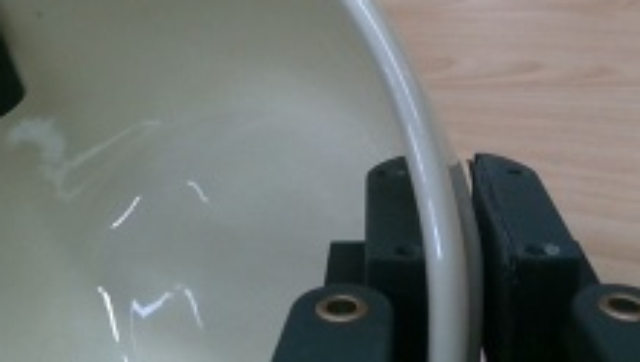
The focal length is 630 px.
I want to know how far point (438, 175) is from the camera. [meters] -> 0.079 m
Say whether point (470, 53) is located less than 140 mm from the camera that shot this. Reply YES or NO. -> NO
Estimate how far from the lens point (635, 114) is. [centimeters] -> 27.2 cm
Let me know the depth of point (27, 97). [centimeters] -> 18.5 cm
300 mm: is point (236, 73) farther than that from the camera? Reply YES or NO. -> NO
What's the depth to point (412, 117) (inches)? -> 3.2 in
